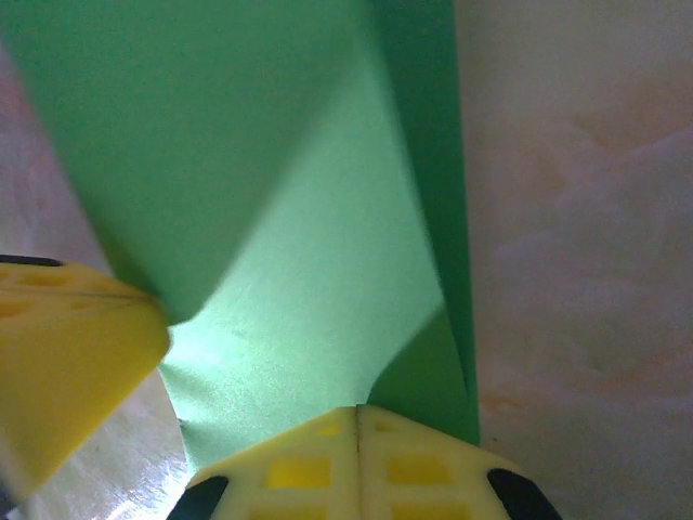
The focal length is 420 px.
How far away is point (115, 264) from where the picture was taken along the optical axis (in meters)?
0.13

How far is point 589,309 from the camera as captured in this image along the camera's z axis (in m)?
0.06

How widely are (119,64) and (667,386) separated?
0.434 ft

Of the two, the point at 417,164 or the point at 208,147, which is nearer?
the point at 417,164

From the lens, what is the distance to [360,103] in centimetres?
7.3

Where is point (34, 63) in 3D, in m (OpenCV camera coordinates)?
(-0.100, -0.062, 0.132)

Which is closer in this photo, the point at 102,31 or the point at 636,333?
the point at 636,333

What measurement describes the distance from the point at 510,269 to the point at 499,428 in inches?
1.19

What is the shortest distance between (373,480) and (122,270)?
0.11m

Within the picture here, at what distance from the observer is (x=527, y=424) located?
0.07m

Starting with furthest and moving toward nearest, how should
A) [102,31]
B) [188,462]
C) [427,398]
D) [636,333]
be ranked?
[188,462] > [102,31] > [427,398] > [636,333]

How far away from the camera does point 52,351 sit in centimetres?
8.0

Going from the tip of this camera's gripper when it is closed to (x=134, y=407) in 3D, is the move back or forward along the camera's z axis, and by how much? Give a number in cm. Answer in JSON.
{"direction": "forward", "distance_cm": 6.5}

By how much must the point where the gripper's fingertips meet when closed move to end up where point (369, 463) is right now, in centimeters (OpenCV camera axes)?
(0.1, -0.4, -2.6)

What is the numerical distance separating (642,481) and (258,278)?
8.0 centimetres

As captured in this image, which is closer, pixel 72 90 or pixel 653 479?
pixel 653 479

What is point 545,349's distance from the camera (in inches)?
2.70

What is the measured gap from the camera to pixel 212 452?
0.13 metres

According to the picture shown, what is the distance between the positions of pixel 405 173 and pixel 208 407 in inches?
3.76

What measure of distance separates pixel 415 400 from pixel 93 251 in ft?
0.41

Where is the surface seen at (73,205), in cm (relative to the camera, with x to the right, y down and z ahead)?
(-9.7, -1.9, 14.6)

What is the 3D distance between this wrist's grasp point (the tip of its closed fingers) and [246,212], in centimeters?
5.3

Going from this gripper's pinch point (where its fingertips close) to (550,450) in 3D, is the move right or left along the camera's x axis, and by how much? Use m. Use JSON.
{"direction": "right", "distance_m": 0.033}

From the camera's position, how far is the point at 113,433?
17.5 cm

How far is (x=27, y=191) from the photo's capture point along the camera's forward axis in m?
0.16

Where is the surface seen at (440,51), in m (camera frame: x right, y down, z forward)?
(0.014, -0.033, 0.065)

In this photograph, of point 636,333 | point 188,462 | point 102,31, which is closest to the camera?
point 636,333
